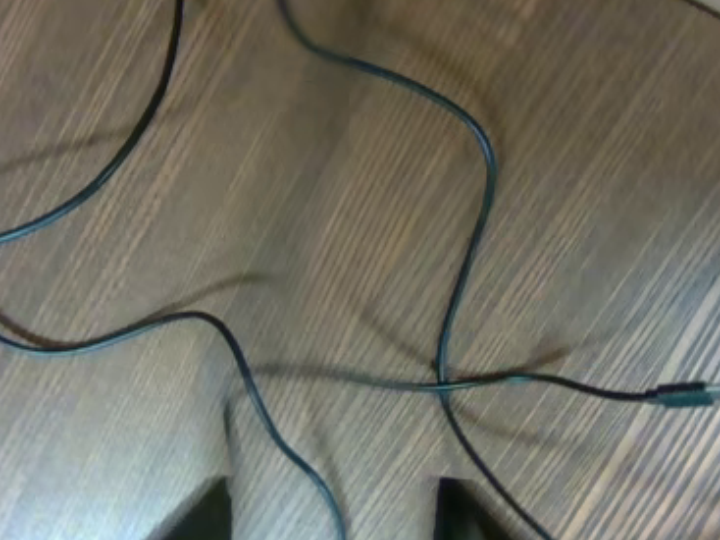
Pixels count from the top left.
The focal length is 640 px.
Find the distance between the surface at 122,385 and the camera. I need it in mm. Digits only.
287
Find the distance between the surface at 179,50 and the camera. I need it in mm. Digits only.
275
Find the distance between the surface at 42,42 and the camera. I need it in mm. Digits only.
279
Find the distance between the surface at 246,472 and the camera. I need it in mm. Digits only.
285
Find the distance between the surface at 42,71 and the camera. I need it in mm. Digits only.
280
Find the distance between the surface at 491,207 and the camera. I need it in mm. Digits only.
270
